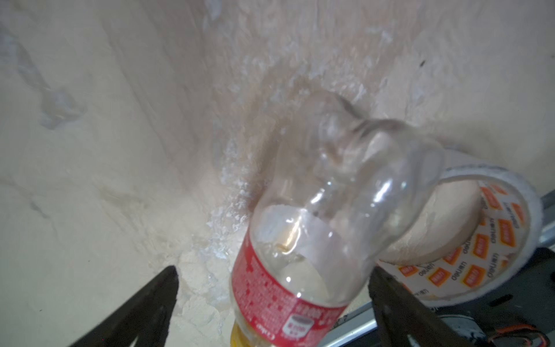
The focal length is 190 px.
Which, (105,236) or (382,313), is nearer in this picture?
(382,313)

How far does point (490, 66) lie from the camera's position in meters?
0.097

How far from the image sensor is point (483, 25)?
0.300 feet

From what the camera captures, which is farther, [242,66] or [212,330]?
[212,330]

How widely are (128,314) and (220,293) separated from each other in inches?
4.37

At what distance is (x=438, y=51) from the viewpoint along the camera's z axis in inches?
3.78

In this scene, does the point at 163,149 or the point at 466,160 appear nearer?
the point at 466,160

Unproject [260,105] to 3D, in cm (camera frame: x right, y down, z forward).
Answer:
(-0.8, -3.5, 11.0)

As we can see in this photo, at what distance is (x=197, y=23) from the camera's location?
0.098 m

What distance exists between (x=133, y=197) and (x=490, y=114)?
220mm

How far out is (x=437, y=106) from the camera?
104 mm

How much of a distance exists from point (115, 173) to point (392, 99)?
6.90 inches

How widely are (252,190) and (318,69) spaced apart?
0.077 meters

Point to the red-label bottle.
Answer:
(315, 210)

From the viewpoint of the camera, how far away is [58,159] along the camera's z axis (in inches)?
5.10

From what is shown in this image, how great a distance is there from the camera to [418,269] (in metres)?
0.136

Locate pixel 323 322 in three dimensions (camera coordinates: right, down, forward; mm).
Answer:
(21, 60, 82)

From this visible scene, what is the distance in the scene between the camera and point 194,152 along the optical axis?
0.122 metres
